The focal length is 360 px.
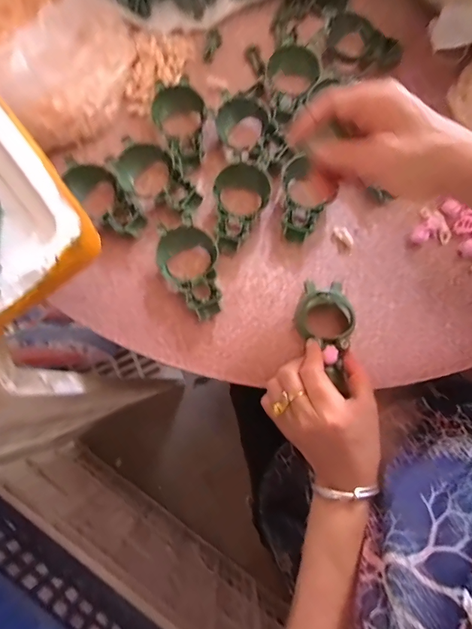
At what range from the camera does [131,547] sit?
2.447 ft

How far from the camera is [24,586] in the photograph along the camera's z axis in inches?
20.04

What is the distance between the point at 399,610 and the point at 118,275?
1.143 ft

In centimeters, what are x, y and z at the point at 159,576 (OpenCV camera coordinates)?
(-15.7, 54.0, 73.2)

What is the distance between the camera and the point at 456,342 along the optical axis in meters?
0.369

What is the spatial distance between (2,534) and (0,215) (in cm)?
58.5

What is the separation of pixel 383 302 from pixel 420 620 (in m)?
0.257

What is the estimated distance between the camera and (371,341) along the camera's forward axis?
36.5 cm

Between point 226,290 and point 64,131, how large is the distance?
9.61 inches

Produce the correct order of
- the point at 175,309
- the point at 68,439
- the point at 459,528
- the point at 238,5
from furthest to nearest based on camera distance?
the point at 68,439 → the point at 238,5 → the point at 175,309 → the point at 459,528

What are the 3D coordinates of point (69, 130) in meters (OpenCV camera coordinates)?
(-0.180, -0.198, 0.383)

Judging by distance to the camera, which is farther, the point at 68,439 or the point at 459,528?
the point at 68,439

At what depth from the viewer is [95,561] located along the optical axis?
61.5cm

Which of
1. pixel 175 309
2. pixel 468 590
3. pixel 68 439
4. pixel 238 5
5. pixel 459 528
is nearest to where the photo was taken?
pixel 468 590

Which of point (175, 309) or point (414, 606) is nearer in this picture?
point (414, 606)

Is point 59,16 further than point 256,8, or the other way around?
point 256,8

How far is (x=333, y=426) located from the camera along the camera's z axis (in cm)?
28.4

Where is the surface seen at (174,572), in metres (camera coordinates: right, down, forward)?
(-0.137, 0.573, 0.790)

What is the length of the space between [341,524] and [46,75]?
19.91 inches

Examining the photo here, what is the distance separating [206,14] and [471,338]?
19.25 inches

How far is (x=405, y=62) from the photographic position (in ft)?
1.401

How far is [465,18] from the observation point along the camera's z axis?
371 mm

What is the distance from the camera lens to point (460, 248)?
0.388 m
